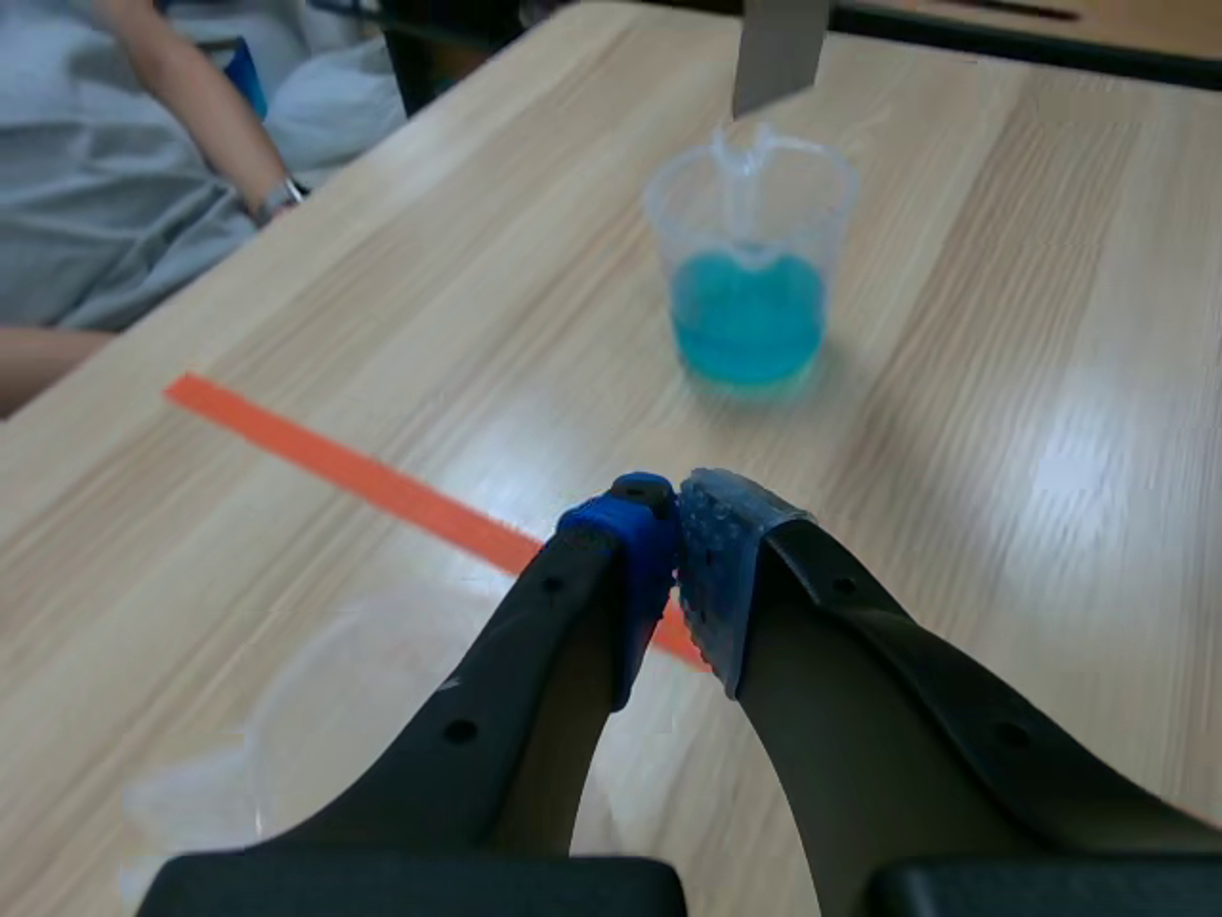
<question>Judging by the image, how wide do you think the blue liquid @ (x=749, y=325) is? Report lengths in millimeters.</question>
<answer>71 millimeters</answer>
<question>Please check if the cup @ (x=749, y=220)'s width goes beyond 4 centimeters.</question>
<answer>yes</answer>
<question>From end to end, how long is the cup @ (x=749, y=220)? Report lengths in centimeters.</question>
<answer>12.2 centimeters</answer>
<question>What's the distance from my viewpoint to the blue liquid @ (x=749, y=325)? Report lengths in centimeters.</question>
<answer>33.8 centimeters</answer>
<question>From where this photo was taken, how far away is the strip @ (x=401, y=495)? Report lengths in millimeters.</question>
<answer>348 millimeters</answer>
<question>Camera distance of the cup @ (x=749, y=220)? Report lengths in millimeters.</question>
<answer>382 millimeters</answer>
